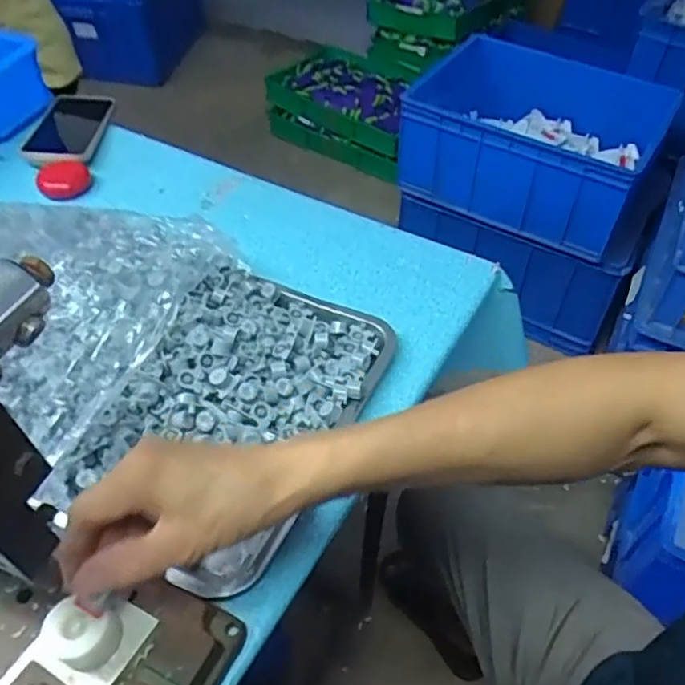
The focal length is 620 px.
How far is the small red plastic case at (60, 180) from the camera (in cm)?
70.2
